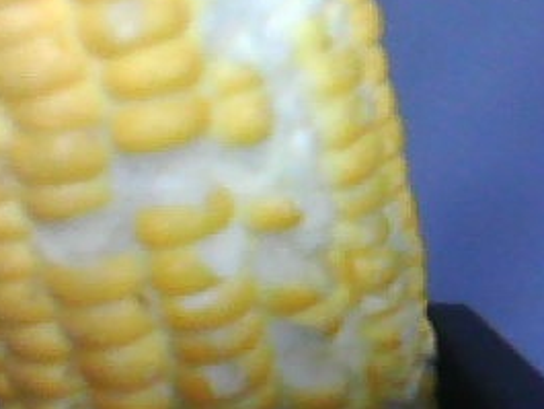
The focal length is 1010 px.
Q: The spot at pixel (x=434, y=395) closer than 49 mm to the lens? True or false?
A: false
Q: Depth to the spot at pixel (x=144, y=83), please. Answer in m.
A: 0.077
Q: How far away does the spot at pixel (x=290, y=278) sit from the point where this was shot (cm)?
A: 8.6
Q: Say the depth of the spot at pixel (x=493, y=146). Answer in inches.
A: 35.2
